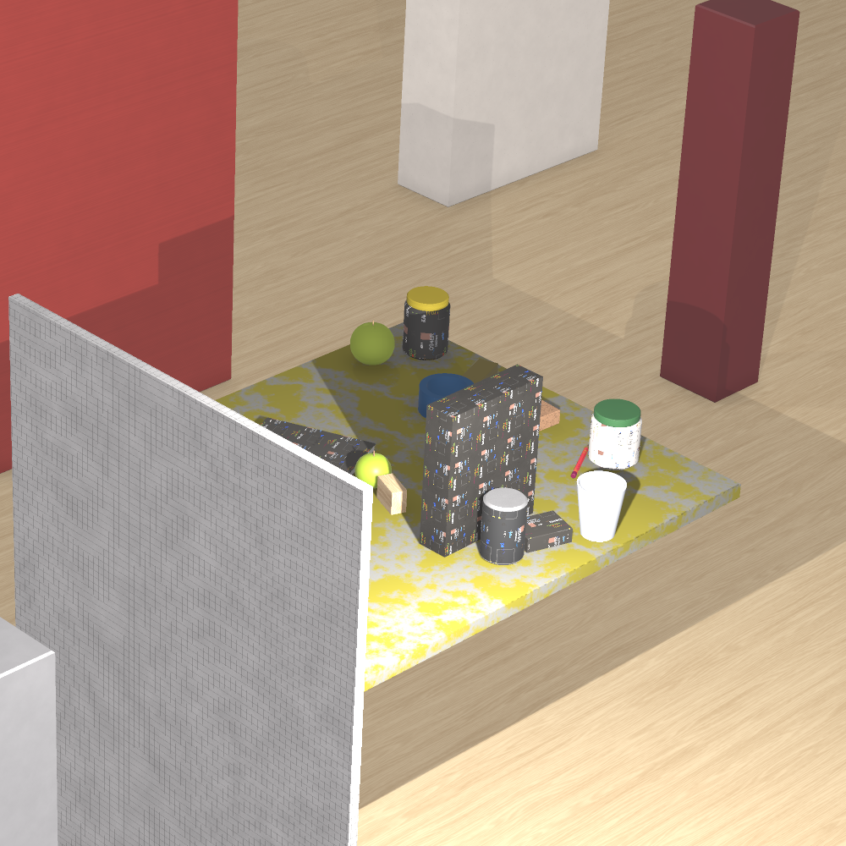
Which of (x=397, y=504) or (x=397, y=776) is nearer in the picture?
(x=397, y=504)

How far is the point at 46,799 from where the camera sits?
5.050 meters

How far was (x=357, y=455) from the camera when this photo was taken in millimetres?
5289

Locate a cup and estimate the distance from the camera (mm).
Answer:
(600, 504), 5053 mm

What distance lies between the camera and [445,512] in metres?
4.993

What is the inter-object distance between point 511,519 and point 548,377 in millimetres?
2301

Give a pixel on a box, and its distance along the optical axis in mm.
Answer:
(478, 454), 4993 mm

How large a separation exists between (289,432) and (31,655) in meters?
0.692

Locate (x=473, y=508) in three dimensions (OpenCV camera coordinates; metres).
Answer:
(0.084, 0.141, 5.039)

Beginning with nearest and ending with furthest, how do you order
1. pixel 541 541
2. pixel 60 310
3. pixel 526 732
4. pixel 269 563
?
1. pixel 269 563
2. pixel 541 541
3. pixel 526 732
4. pixel 60 310

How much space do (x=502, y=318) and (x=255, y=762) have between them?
274.0 cm

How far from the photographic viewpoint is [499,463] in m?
5.046

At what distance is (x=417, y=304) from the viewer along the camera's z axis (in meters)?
5.592

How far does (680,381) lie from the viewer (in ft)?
23.742

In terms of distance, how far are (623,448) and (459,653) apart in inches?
40.44

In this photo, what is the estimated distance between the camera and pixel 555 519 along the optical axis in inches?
200.85

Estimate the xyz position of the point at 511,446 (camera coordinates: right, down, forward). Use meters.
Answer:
(0.147, 0.039, 5.052)

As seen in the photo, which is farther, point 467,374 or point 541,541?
point 467,374

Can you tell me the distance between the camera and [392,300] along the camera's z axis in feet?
24.853
